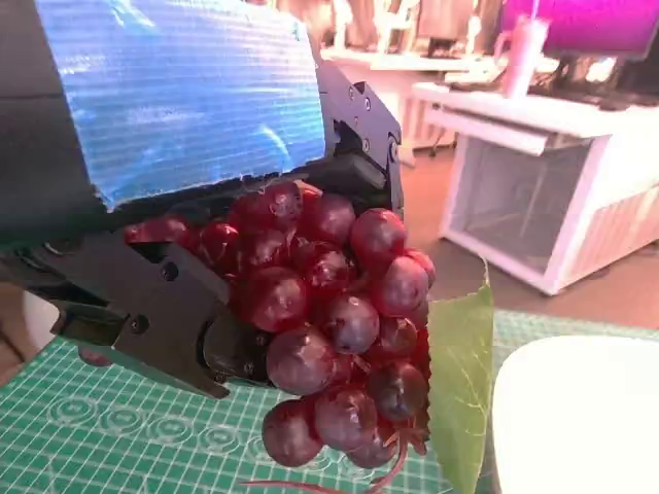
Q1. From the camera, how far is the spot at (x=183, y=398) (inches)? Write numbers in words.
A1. Eleven inches

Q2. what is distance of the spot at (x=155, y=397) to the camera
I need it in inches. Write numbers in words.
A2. Eleven inches

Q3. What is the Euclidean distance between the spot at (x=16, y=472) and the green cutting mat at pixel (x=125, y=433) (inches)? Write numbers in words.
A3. Two inches

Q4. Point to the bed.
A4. Can't see any bed

